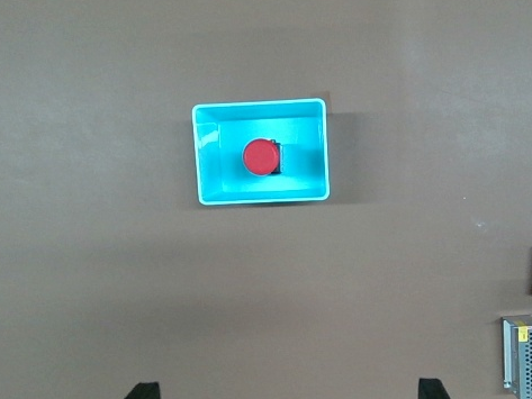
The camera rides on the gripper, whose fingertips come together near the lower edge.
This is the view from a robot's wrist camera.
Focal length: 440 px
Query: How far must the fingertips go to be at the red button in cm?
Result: About 33.5 cm
